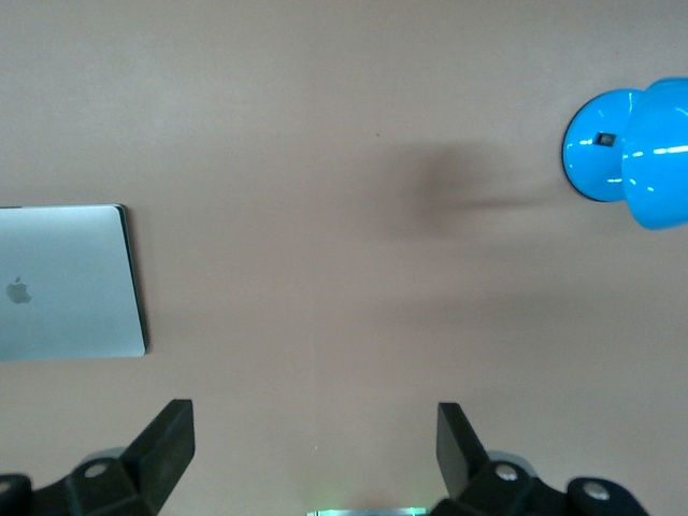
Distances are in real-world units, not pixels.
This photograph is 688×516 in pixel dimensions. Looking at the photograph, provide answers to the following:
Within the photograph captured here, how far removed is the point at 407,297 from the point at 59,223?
46.8 cm

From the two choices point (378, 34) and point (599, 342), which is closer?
point (378, 34)

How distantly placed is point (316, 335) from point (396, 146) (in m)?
0.280

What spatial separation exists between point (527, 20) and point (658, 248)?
1.182ft

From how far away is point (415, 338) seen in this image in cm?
59.7

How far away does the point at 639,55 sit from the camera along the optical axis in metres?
0.517

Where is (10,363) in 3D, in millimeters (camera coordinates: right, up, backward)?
(-475, -147, -581)

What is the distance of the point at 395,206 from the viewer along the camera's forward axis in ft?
1.807

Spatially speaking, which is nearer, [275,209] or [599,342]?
[275,209]

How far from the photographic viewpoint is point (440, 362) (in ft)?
1.993

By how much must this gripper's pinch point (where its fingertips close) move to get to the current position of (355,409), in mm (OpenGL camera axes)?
(24, -163, -456)

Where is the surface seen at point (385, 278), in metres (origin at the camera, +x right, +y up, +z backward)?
(0.053, -0.026, -0.574)

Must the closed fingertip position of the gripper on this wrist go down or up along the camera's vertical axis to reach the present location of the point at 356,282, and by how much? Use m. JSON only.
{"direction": "up", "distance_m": 0.029}

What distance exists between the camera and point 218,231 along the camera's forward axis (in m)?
0.549

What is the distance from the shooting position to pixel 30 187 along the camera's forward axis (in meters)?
0.525

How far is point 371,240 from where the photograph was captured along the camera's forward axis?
56.0 centimetres

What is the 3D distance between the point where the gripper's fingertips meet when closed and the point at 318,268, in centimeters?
40.6

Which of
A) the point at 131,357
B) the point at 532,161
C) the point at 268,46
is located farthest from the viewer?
the point at 131,357

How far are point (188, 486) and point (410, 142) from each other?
23.98 inches

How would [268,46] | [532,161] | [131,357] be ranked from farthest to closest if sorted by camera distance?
[131,357], [532,161], [268,46]

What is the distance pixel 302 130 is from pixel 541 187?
32.3 cm

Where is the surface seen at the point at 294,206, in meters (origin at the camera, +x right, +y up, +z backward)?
(-0.069, 0.069, -0.545)

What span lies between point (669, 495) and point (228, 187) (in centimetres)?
84.8

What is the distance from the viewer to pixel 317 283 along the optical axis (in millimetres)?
571

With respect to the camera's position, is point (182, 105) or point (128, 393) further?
point (128, 393)

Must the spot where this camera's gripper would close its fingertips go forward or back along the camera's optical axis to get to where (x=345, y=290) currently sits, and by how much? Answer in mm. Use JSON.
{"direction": "forward", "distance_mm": 411}

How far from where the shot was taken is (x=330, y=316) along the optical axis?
584mm
